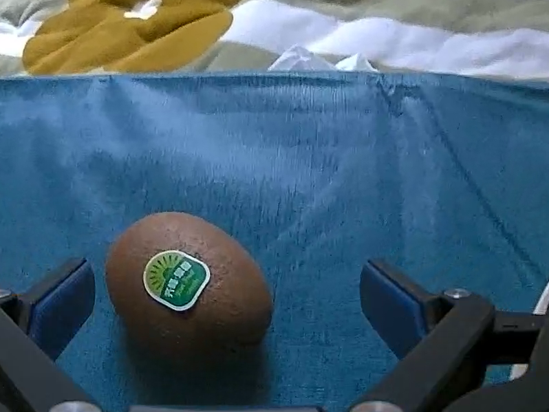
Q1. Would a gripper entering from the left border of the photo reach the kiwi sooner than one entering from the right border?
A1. yes

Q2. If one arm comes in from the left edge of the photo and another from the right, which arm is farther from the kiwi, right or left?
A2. right

